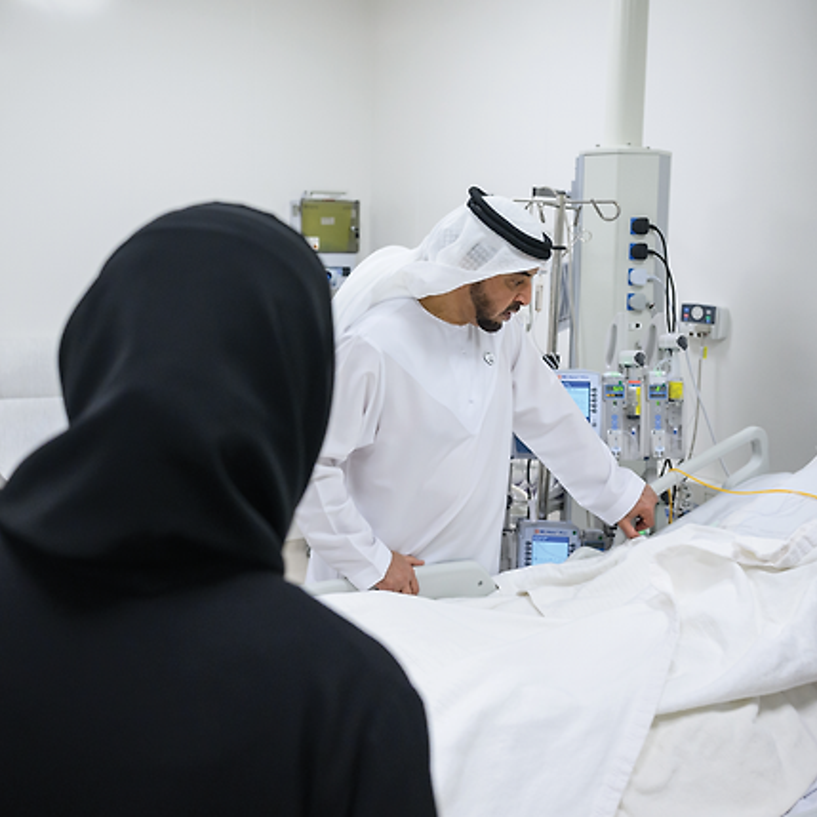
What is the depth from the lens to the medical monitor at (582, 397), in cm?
299.8
